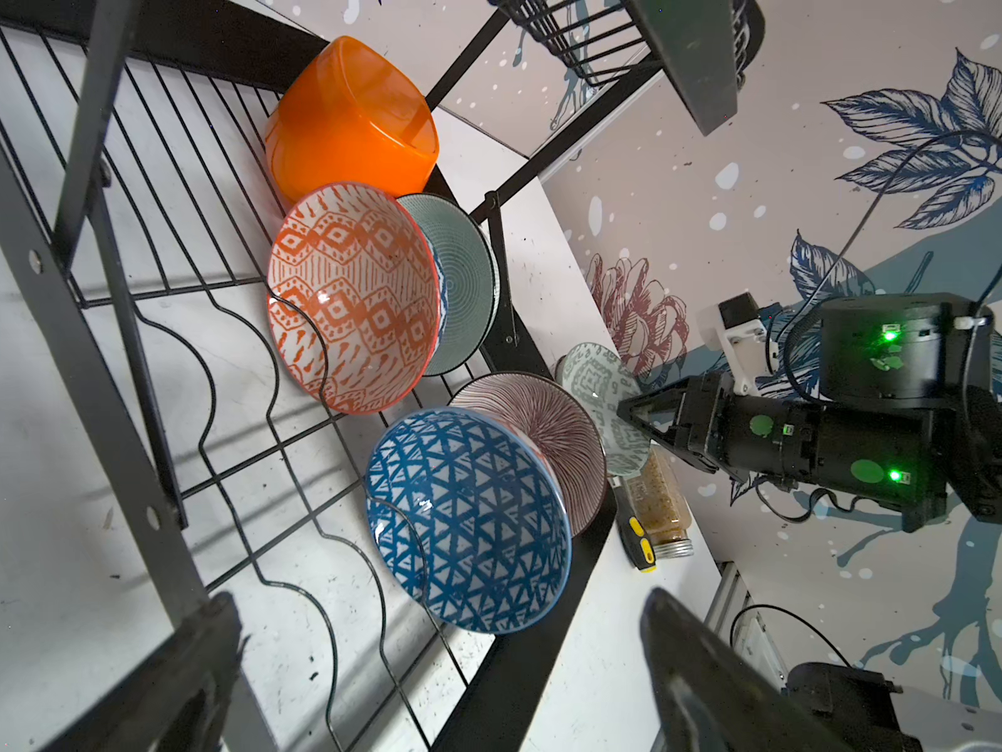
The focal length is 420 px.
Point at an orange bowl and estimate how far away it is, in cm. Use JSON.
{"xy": [351, 129], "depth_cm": 25.5}
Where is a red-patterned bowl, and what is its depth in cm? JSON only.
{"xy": [351, 259], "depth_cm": 27.0}
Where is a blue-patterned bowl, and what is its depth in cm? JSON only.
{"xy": [463, 481], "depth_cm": 23.5}
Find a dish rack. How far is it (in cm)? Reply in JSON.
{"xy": [234, 463], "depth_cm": 22.1}
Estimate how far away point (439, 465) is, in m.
0.237
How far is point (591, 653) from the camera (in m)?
0.352
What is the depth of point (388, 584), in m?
0.253
